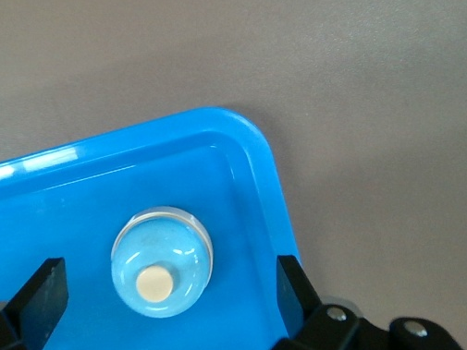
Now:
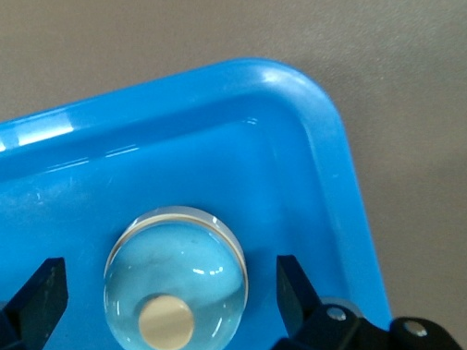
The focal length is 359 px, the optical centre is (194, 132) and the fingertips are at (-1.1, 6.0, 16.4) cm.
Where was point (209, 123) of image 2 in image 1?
[184, 148]
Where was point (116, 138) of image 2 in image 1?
[117, 161]
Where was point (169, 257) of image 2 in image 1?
[156, 241]
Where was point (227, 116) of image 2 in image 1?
[196, 144]
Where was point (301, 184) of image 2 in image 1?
[247, 190]
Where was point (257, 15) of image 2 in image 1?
[219, 69]
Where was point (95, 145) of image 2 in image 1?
[100, 166]
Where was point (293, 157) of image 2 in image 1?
[242, 172]
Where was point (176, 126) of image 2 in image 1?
[160, 151]
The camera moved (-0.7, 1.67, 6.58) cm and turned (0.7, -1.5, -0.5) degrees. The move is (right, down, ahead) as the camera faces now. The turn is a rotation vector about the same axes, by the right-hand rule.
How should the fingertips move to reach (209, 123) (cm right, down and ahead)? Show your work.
In image 1: (184, 148)
Lens distortion: small
Corrected for the turn = (184, 148) rotated by (-0.7, 1.5, 0.5) degrees = (193, 152)
Disparity in y = 152 - 123 = 29 px
Pixels from centre = 152 - 132 = 20 px
Depth = (focal length * move down - pixels from centre * move ahead) / disparity = (359 * 1.67 - 20 * 6.58) / 29 = (599.53 - 131.6) / 29 = 467.93 / 29 = 16.1 cm
Right of the camera = (x - centre x) * depth / focal length = (209 - 194) * 16.1 / 359 = 0.7 cm
Down from the camera = (y - centre y) * depth / focal length = (123 - 132) * 16.1 / 359 = -0.4 cm
Offset = (right, down, depth) - fingertips = (0.7, -0.4, 16.1) - (-1.1, 6.0, 16.4) = (1.8, -6.4, -0.3) cm
Between the fingers? no
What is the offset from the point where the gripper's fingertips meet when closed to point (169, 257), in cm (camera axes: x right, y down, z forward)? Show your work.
In image 1: (156, 241)
Lens distortion: small, but the shift is too small to rely on once the turn is undone
Estimated depth ≈ 13.6 cm
Right of the camera = (x - centre x) * depth / focal length = (169 - 194) * 13.6 / 359 = -0.9 cm
Down from the camera = (y - centre y) * depth / focal length = (257 - 132) * 13.6 / 359 = 4.7 cm
Offset = (right, down, depth) - fingertips = (-0.9, 4.7, 13.6) - (-1.1, 6.0, 16.4) = (0.2, -1.3, -2.8) cm
Between the fingers? maybe
